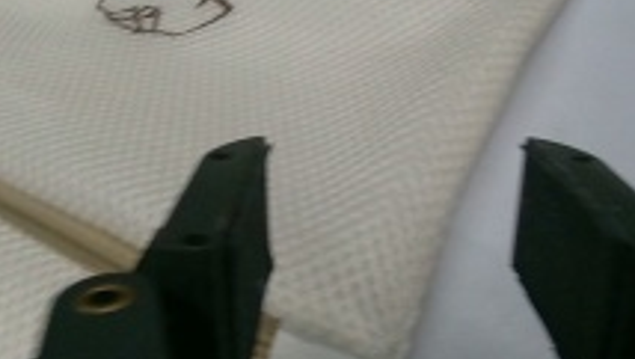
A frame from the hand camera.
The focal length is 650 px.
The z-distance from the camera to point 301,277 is 16.7 cm.
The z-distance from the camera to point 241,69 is 22.7 cm.
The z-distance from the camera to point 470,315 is 16.0 cm.
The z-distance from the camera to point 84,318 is 6.5 cm.
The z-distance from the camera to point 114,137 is 21.0 cm.
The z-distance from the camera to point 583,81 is 20.7 cm.
